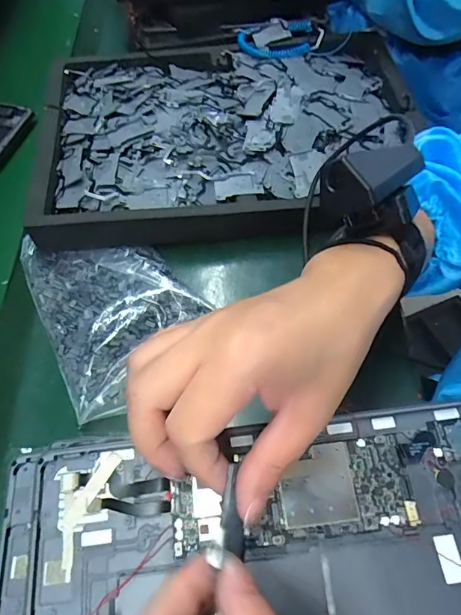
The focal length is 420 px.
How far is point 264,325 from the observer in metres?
0.178

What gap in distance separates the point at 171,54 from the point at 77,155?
213 millimetres

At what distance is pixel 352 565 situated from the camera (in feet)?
0.677

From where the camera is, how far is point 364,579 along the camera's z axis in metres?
0.205

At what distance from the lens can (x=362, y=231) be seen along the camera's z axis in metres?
0.240

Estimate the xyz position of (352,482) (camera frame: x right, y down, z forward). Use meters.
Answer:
(0.064, 0.092, 0.220)

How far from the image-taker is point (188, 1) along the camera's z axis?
52.5cm

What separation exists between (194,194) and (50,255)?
0.159 m

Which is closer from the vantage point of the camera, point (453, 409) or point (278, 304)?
point (278, 304)

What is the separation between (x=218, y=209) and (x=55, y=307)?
0.597 ft

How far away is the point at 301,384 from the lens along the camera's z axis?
180mm

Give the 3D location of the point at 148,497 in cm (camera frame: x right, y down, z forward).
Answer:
(-4.2, 9.8, 21.6)

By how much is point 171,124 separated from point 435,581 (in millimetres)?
450

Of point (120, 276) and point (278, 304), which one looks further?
point (120, 276)

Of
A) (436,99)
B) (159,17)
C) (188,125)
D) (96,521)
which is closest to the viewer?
(96,521)

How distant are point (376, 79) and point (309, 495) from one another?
0.505 metres

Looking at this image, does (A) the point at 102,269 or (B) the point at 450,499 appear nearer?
(B) the point at 450,499

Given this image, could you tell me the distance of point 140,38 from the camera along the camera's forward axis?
1.864 feet

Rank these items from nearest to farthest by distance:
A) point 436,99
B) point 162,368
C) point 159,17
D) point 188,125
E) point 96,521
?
point 162,368, point 96,521, point 188,125, point 159,17, point 436,99

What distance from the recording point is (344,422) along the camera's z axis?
0.774 ft

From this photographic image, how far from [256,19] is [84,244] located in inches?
15.11

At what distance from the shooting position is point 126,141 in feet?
1.462

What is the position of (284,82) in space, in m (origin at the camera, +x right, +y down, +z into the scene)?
(0.064, -0.265, 0.493)
